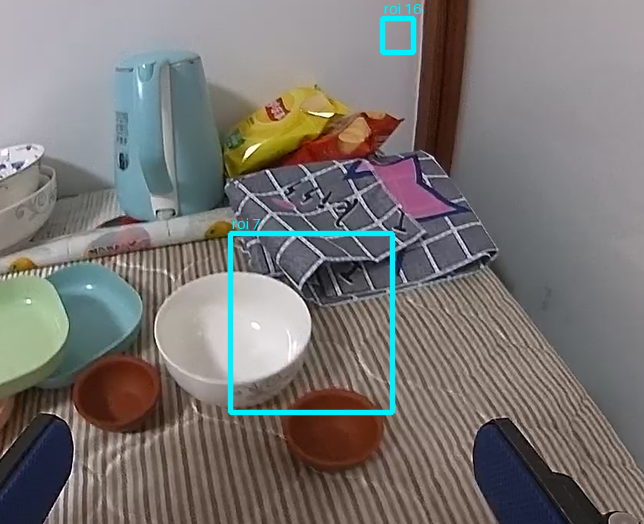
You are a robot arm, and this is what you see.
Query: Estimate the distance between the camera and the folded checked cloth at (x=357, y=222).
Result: about 525 millimeters
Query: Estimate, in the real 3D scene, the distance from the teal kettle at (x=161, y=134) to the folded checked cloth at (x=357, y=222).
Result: about 232 millimeters
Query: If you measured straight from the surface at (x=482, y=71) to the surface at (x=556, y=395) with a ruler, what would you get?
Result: about 482 millimeters
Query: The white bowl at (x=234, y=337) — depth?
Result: about 398 millimeters
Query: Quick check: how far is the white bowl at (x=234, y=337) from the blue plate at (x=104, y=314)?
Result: about 143 millimeters
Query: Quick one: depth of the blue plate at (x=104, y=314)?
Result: about 429 millimeters
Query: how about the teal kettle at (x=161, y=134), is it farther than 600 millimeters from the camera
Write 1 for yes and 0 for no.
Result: 0
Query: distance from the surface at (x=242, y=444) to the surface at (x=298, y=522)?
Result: about 76 millimeters
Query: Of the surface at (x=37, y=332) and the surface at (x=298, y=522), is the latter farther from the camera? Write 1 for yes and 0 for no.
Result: 0
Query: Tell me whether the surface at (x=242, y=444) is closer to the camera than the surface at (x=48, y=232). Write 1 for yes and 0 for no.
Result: 1
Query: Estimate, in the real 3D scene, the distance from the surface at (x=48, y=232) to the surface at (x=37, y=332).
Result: about 251 millimeters
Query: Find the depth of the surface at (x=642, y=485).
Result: about 303 millimeters
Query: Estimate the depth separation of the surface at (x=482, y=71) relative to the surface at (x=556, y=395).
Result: about 263 millimeters
